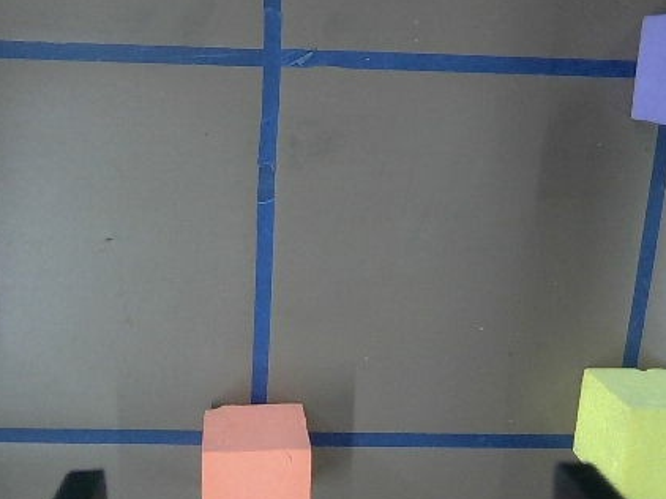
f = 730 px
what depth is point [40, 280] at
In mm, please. 431
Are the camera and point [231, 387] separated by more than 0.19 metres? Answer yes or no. Yes
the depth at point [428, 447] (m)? 0.490
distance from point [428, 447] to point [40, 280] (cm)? 26.8
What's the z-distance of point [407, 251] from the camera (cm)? 45.3
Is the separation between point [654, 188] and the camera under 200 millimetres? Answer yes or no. No
